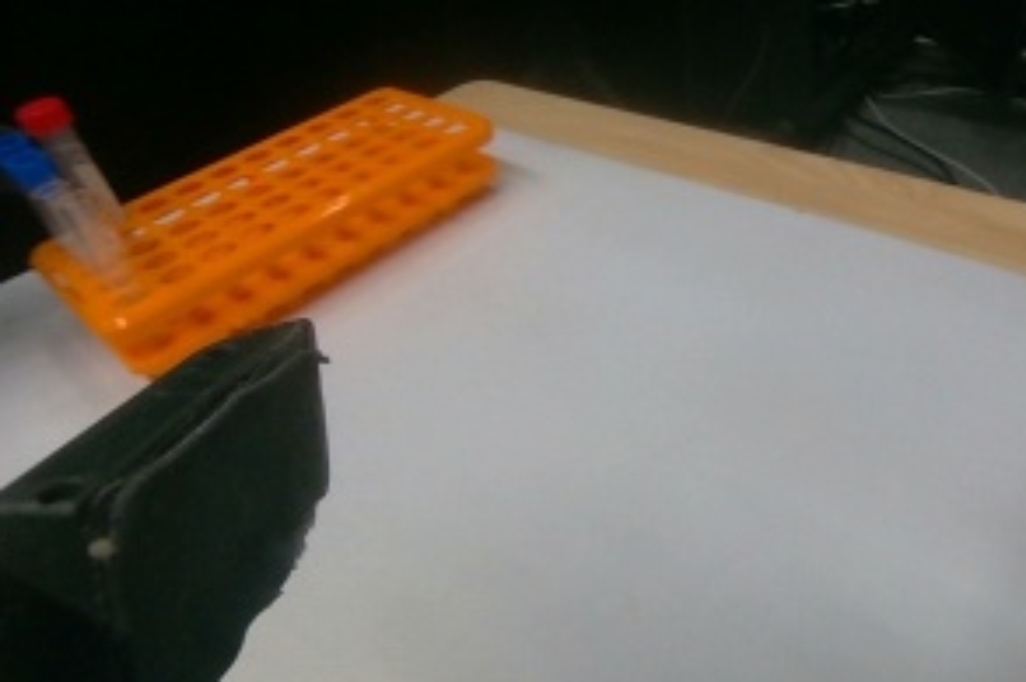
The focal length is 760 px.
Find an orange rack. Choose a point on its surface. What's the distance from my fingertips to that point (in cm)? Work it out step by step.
Where the fingertips would meet: at (674, 364), depth ≈ 11.2 cm
Orange rack: at (274, 194), depth ≈ 43.1 cm
Ahead = object depth − fingertip depth = 43.1 − 11.2 = 31.9 cm
Right of the fingertips ≈ -20.1 cm
Down from the fingertips ≈ -7.4 cm
Straight-line distance = √(ahead² + right² + down²) = √(31.9² + (-20.1)² + (-7.4)²) = 38.4 cm
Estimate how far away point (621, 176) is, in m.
0.490
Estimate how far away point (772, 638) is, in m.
0.243
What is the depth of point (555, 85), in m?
1.680
